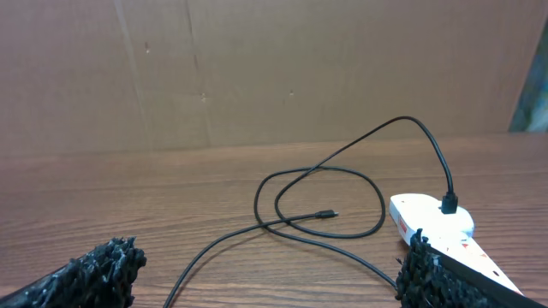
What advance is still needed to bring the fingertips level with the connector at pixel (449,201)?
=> 170 mm
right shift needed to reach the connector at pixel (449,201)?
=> yes
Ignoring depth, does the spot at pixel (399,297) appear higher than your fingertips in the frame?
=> no
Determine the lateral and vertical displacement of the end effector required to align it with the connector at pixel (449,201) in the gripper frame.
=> 185 mm right / 95 mm down
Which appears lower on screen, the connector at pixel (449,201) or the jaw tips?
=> the jaw tips
